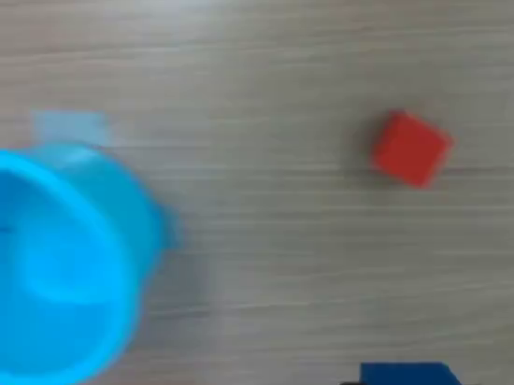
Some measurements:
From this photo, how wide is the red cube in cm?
2.8 cm
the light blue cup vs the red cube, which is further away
the light blue cup
